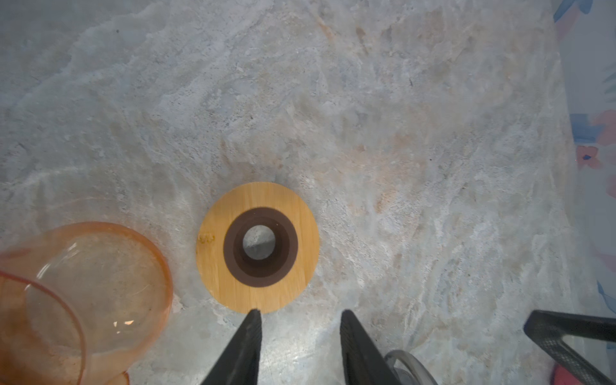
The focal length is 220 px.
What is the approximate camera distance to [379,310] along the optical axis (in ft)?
0.772

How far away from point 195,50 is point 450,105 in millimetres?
299

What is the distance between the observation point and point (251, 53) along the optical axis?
208mm

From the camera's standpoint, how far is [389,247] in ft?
0.794

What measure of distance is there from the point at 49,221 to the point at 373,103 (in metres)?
0.304

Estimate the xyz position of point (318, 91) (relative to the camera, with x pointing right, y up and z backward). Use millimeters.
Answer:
(16, 103, -226)

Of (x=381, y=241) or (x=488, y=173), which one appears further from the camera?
(x=488, y=173)

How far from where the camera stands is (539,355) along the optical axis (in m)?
0.303

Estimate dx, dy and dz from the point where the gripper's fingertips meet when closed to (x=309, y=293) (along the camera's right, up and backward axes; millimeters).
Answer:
(7, -39, -121)

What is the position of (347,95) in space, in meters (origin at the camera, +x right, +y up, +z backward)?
(0.049, 0.104, -0.236)

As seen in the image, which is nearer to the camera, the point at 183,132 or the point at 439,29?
the point at 183,132

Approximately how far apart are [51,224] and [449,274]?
15.32 inches

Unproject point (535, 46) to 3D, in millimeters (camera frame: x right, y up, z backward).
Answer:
(356, 216, -331)

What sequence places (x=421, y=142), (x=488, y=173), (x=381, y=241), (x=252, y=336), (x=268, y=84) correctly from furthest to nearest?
(x=488, y=173) > (x=421, y=142) > (x=381, y=241) > (x=268, y=84) > (x=252, y=336)

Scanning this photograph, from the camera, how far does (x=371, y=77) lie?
245 mm

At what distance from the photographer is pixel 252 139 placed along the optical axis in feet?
0.674

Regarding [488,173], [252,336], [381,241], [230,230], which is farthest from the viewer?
[488,173]

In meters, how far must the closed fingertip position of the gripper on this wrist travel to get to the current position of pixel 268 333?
0.132

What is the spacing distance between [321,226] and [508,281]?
0.925 ft

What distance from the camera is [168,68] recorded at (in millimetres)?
187

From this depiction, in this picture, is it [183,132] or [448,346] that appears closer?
[183,132]

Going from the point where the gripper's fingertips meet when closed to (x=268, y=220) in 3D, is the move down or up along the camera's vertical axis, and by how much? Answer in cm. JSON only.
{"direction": "up", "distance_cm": 3.2}

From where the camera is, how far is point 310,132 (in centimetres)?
22.2

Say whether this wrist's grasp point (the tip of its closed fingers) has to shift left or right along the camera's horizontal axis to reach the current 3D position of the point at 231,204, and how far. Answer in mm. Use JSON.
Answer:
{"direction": "left", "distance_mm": 57}

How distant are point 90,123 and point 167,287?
137mm

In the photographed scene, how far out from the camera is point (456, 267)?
0.881 ft

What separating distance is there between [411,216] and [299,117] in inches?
6.49
